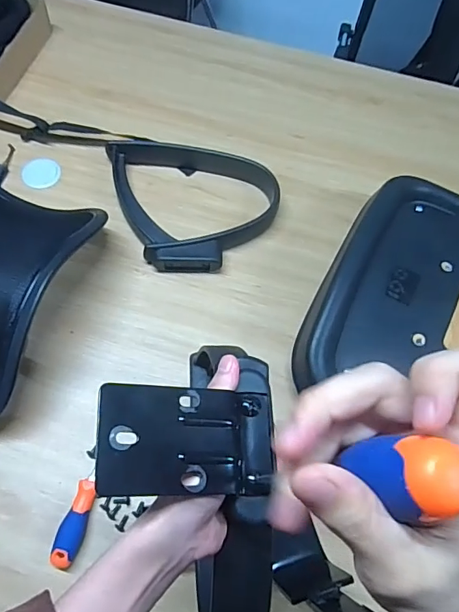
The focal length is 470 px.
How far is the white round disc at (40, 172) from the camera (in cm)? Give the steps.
Endpoints: (20, 174), (61, 174)
True size ≈ 7.5 cm
Size in pixels = 61 - 20 = 41 px
Depth = focal length · true size / size in pixels = 470 · 7.5 / 41 = 86.0 cm
